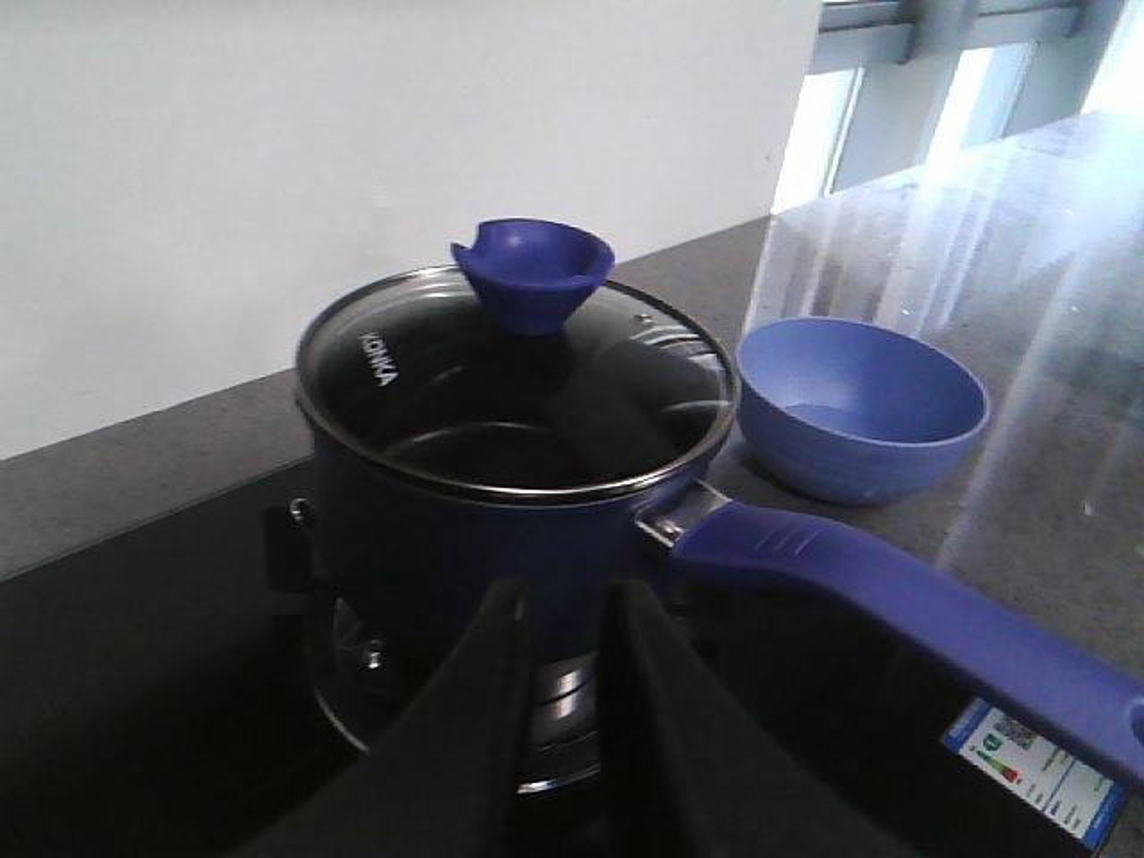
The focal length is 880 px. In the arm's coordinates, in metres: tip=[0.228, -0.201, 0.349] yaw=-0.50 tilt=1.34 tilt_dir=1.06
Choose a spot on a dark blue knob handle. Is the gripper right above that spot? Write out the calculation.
Dark blue knob handle: pixel (1075, 698)
Spot straight below the gripper: below the picture
Error right in the picture: about 0.125 m
Error up in the picture: about 0.057 m
Picture right, in the arm's axes = (cos(yaw), sin(yaw)) = (cos(-0.50), sin(-0.50)) = (0.878, -0.479)
Picture up, in the arm's axes = (-sin(yaw), cos(yaw)) = (0.479, 0.878)
Move = error right * picture right + error up * picture up = 0.125 * (0.878, -0.479) + 0.057 * (0.479, 0.878) = (0.137, -0.010) m
Target = tip + move = (0.228, -0.201) + (0.137, -0.010) = (0.365, -0.211) m
Distance to move = sqrt(0.137^2 + (-0.010)^2) = 0.137 m
Lined up (within 0.02 m)? 0.137 >= 0.02, so no
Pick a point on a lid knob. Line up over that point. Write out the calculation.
Lid knob: pixel (529, 269)
Spot straight below the gripper: below the picture
Error right in the picture: about -0.011 m
Error up in the picture: about 0.216 m
Picture right, in the arm's axes = (cos(yaw), sin(yaw)) = (cos(-0.50), sin(-0.50)) = (0.878, -0.479)
Picture up, in the arm's axes = (-sin(yaw), cos(yaw)) = (0.479, 0.878)
Move = error right * picture right + error up * picture up = -0.011 * (0.878, -0.479) + 0.216 * (0.479, 0.878) = (0.094, 0.195) m
Target = tip + move = (0.228, -0.201) + (0.094, 0.195) = (0.322, -0.006) m
Distance to move = sqrt(0.094^2 + 0.195^2) = 0.216 m
Lined up to begin with (within 0.02 m)? 0.216 >= 0.02, so no
